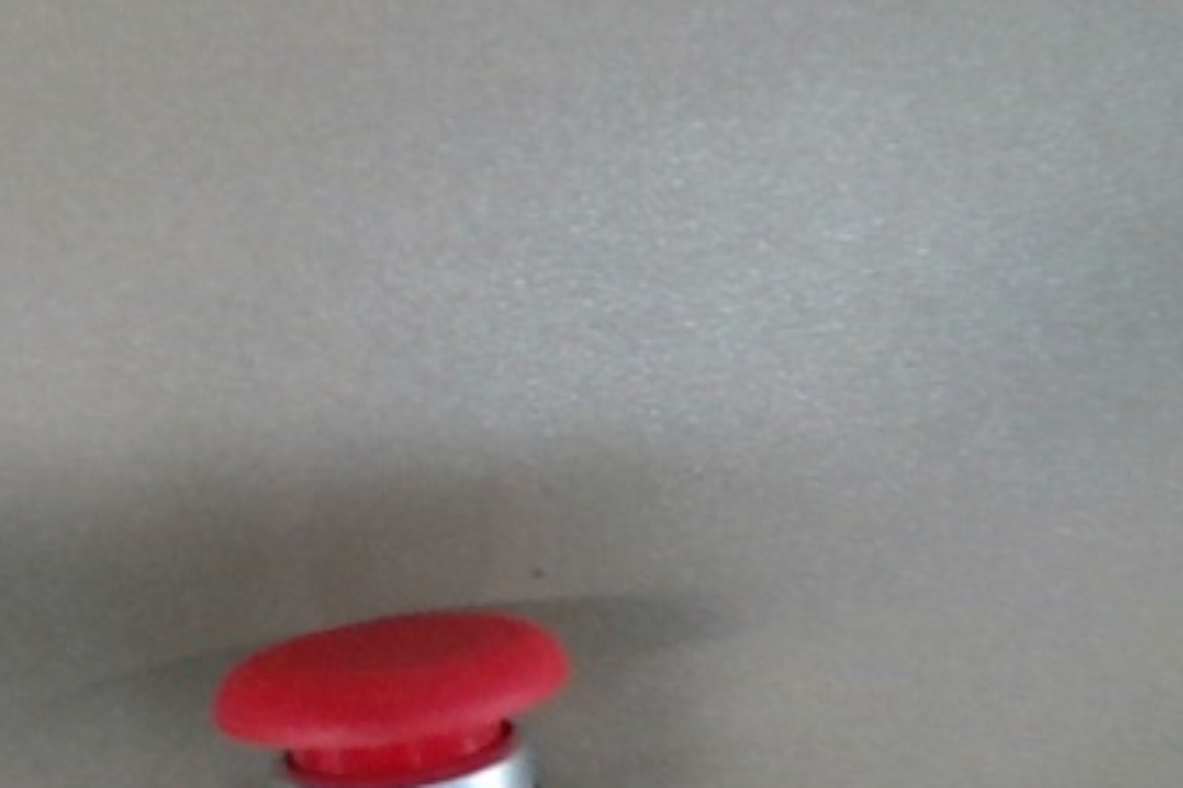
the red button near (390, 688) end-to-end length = 0.041 m.
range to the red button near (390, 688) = 0.153 m.
